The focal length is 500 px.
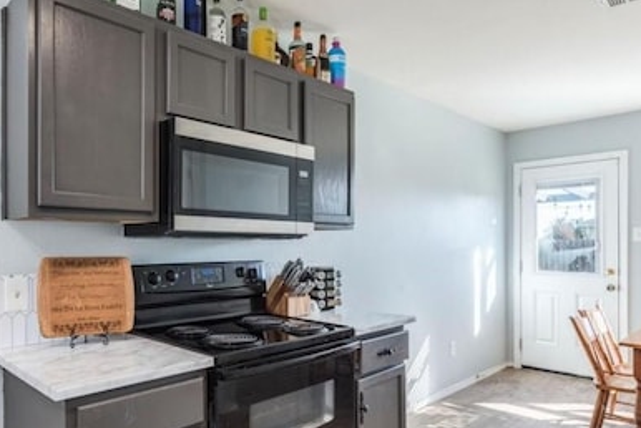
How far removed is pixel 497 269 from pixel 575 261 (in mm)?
668

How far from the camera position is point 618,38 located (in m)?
3.15

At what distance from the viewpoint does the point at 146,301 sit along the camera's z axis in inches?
78.5

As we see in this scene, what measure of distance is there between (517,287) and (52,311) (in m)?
4.72

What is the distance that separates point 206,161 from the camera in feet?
6.48

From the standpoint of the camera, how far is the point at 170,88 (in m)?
1.90

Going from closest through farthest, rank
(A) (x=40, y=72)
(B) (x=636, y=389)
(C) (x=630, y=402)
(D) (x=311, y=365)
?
(A) (x=40, y=72), (D) (x=311, y=365), (B) (x=636, y=389), (C) (x=630, y=402)

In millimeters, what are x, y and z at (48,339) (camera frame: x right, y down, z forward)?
(-1006, 464, 1725)

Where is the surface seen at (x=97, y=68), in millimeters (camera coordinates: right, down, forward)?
(-774, -500, 1678)

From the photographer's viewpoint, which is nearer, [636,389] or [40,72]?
[40,72]

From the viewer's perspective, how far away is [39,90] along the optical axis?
153 cm

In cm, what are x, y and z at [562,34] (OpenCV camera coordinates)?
(132, -99, 306)

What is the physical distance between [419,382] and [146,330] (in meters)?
2.59

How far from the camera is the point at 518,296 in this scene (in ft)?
17.6

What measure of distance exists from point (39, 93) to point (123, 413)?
1.03 meters

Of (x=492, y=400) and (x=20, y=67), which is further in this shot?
(x=492, y=400)

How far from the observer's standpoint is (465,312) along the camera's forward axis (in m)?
4.64

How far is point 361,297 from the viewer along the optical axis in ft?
11.2

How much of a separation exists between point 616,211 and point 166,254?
4245 millimetres

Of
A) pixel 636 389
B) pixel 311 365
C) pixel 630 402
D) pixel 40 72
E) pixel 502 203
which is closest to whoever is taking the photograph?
pixel 40 72

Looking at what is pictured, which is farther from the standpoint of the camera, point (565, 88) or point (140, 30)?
point (565, 88)

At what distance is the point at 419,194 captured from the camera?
13.4ft

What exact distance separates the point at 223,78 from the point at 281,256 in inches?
41.6
